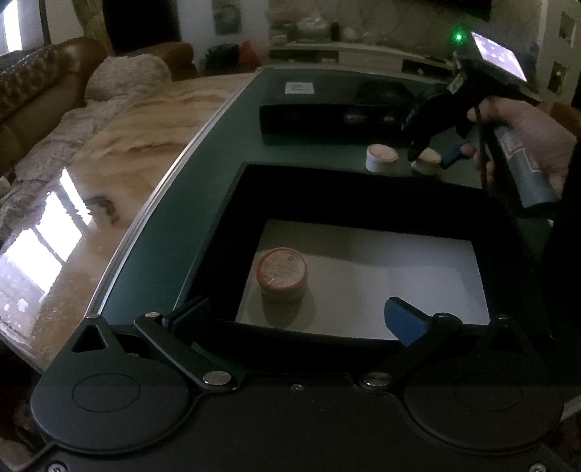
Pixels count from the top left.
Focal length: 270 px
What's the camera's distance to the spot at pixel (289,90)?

41 centimetres

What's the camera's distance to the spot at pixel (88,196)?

34 centimetres

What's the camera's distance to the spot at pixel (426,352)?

7 centimetres

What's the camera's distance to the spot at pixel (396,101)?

38 centimetres

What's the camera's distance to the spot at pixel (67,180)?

38 centimetres

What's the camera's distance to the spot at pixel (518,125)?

15 centimetres

